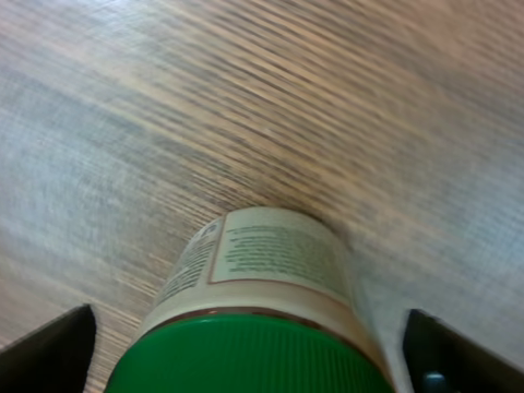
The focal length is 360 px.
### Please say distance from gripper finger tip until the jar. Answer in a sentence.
The jar sits 31 millimeters from the gripper's fingertips.

